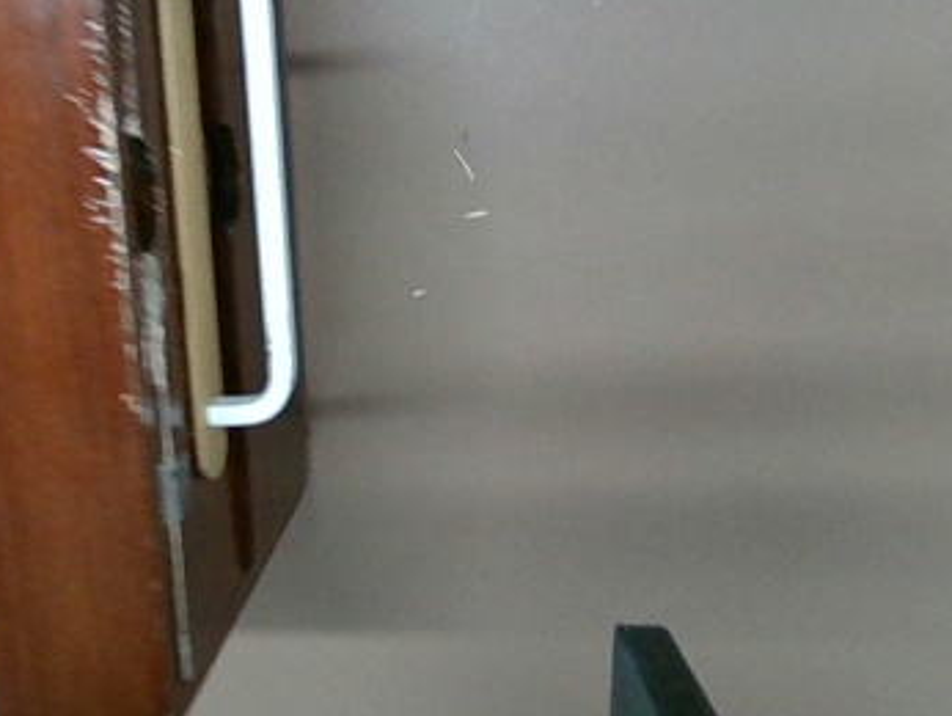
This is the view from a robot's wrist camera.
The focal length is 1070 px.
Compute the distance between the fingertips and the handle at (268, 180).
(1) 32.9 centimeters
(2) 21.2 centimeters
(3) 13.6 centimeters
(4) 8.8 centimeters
2
